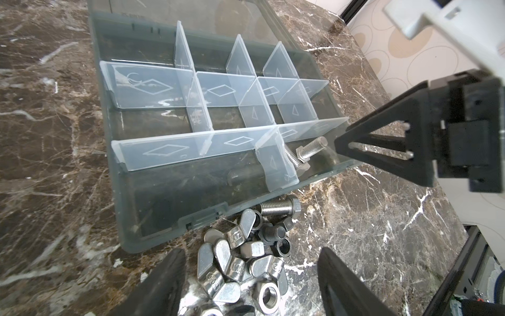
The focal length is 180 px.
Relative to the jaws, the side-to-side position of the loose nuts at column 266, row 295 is 1.7 centimeters right.
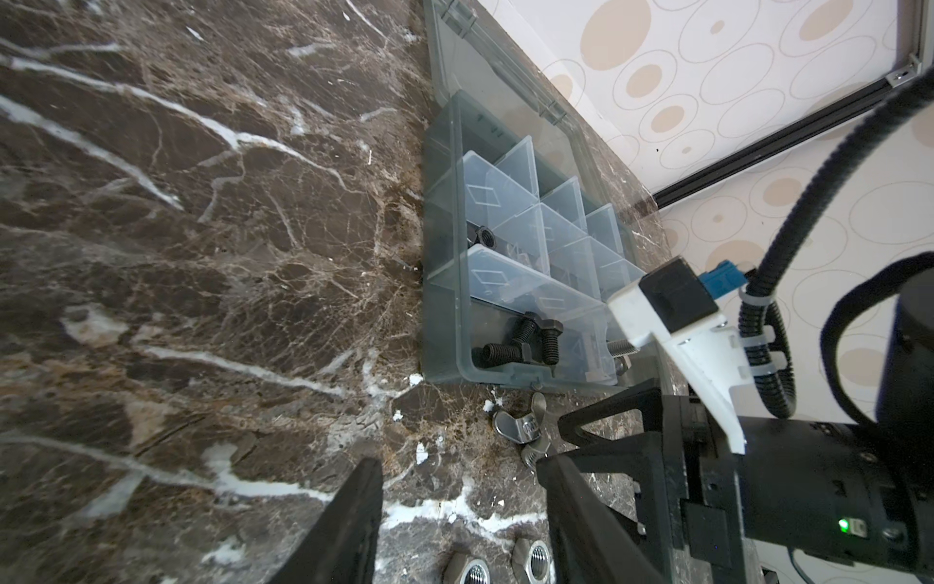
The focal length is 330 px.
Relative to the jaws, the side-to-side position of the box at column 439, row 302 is 1.2 centimeters left.
